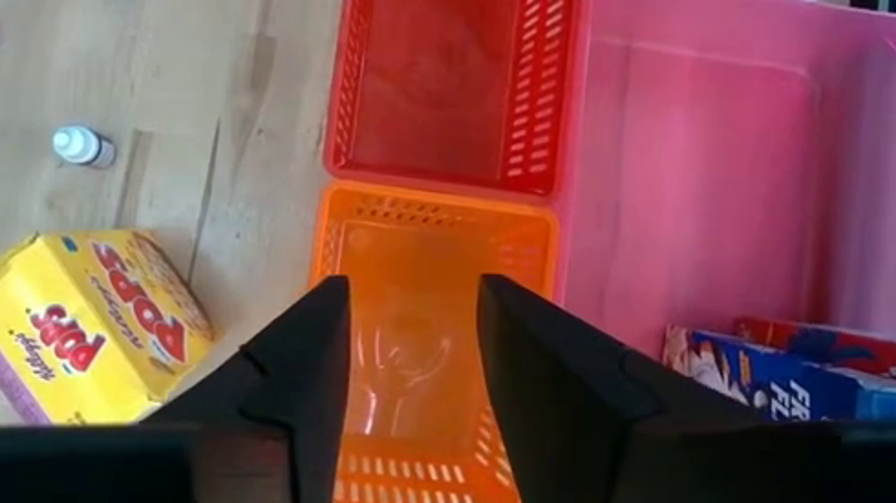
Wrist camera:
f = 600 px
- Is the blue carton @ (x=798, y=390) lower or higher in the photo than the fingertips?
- The blue carton @ (x=798, y=390) is lower in the photo.
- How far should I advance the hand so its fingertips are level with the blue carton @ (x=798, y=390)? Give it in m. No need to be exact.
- I'd say 0.11 metres.
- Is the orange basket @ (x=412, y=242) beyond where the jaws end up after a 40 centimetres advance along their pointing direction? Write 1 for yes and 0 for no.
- 0
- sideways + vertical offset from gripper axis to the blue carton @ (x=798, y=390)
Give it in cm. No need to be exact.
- To line the gripper up with the blue carton @ (x=798, y=390) in its own frame, it should move 17 centimetres right and 10 centimetres down.
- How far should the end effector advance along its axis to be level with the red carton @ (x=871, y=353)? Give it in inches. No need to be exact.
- 5 inches ahead.
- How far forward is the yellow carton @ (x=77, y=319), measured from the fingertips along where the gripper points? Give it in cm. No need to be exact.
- 7 centimetres in the pointing direction.
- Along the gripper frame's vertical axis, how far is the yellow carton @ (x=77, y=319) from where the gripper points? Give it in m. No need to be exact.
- The gripper's vertical error to the yellow carton @ (x=77, y=319), expressed in its own frame, is 0.05 metres down.
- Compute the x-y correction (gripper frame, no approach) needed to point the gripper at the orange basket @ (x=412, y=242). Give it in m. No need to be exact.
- Move the gripper 0.01 metres right and 0.08 metres down.
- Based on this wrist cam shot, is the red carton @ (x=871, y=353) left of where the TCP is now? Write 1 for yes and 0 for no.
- 0
